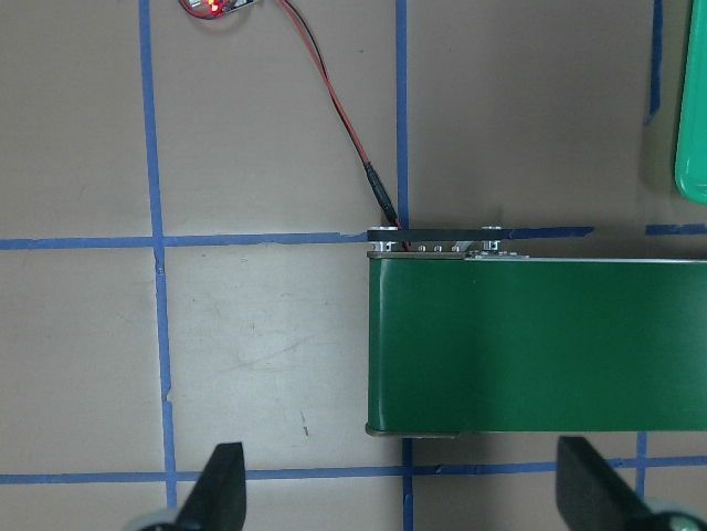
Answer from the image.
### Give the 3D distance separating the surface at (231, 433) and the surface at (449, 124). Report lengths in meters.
0.373

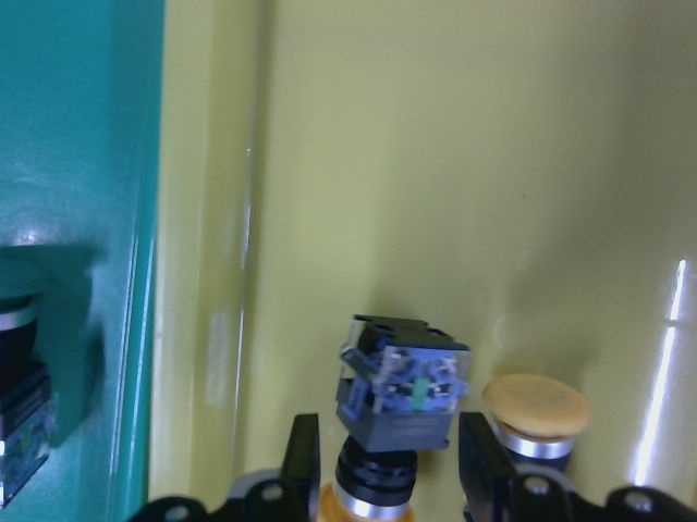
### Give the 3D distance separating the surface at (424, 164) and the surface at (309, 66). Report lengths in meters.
0.055

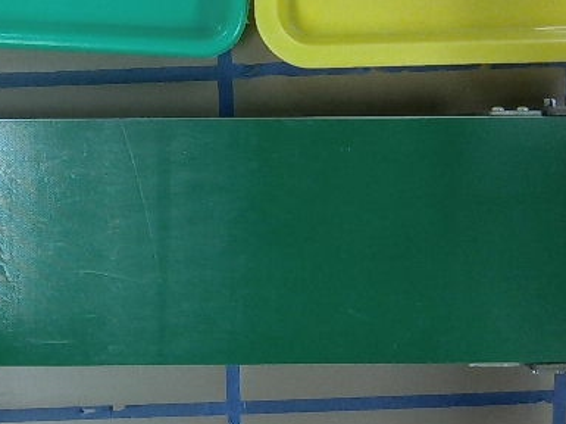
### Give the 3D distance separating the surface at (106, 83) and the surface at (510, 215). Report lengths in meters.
0.271

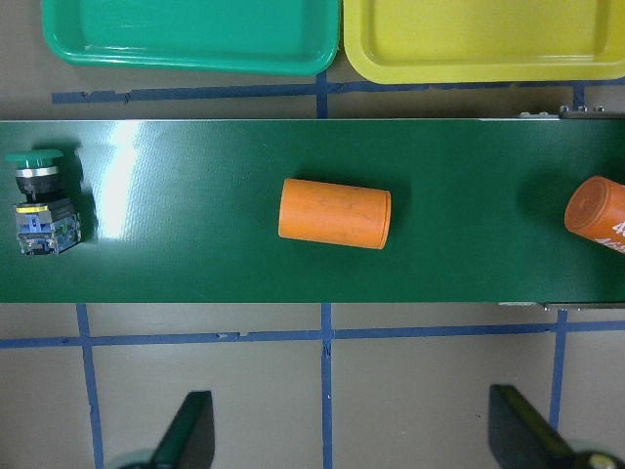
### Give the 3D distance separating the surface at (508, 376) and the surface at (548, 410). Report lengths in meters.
0.060

